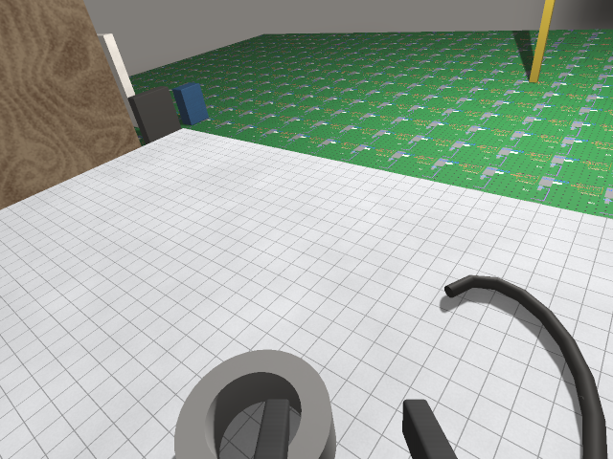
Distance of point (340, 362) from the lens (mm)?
159 mm
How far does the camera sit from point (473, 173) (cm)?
164.5 cm
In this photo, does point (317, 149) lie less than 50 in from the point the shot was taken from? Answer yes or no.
no
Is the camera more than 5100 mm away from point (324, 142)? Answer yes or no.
no
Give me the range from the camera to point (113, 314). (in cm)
20.0 cm
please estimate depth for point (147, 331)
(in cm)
18.7 cm
